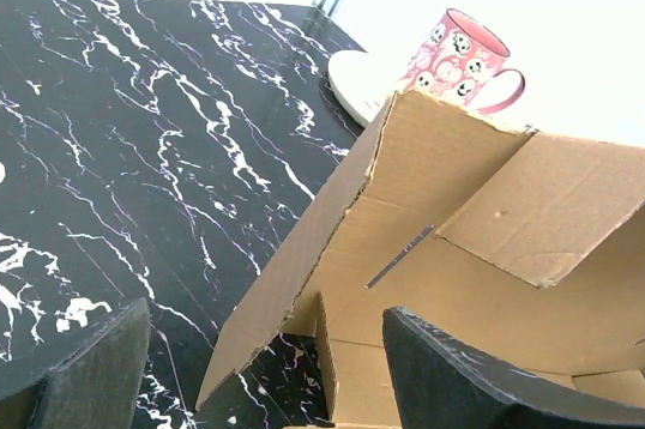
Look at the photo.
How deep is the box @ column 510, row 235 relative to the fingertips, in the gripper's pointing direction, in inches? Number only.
1.2
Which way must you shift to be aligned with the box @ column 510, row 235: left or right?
right
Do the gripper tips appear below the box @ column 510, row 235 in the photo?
yes
